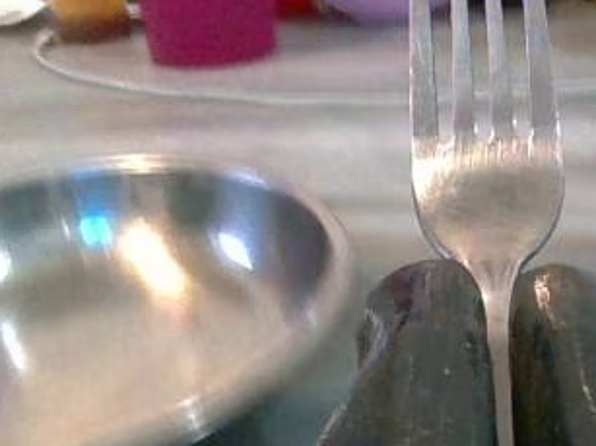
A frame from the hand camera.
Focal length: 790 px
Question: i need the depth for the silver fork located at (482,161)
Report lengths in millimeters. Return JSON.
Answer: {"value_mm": 123}

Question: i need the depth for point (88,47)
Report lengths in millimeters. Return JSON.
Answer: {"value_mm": 604}

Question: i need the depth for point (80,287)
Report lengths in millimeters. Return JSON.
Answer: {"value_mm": 270}

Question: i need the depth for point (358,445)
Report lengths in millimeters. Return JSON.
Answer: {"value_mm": 65}

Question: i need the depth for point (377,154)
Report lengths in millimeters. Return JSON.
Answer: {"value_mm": 362}

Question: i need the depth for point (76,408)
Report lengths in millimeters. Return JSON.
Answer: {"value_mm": 218}

